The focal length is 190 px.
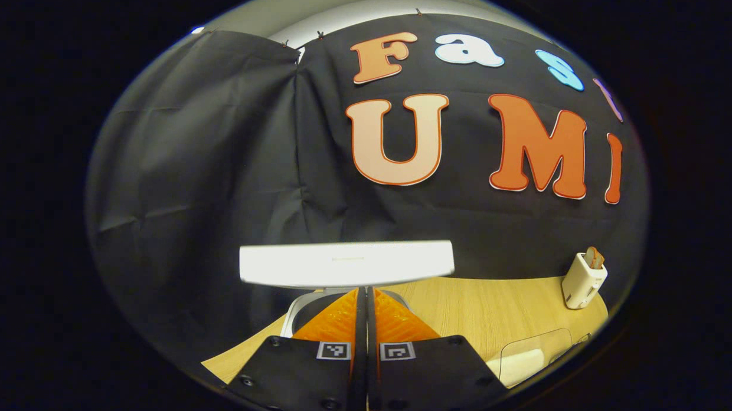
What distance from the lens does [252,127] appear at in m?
0.61

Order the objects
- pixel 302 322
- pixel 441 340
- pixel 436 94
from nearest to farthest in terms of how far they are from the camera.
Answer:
pixel 441 340 → pixel 302 322 → pixel 436 94

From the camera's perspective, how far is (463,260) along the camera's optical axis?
0.56 meters

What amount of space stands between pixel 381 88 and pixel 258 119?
0.52m

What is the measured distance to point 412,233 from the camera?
61.8cm

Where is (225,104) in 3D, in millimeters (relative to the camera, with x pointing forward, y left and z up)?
(469, 538, 447)

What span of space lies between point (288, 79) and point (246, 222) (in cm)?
85.2

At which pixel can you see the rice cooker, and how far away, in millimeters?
[300,315], 281 millimeters

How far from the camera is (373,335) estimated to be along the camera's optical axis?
82mm

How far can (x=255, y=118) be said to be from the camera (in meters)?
0.61

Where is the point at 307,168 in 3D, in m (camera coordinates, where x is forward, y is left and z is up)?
(0.798, 0.258, 0.185)

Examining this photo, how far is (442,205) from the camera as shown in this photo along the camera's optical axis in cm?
54.0

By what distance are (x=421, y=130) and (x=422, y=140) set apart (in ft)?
0.12

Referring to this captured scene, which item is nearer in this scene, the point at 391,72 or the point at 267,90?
the point at 391,72

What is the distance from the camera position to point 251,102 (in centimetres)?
57.9

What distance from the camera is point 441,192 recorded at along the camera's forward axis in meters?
0.53

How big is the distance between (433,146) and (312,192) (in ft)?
1.78

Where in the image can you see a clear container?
(533, 354)

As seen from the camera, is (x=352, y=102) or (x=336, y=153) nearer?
(x=352, y=102)
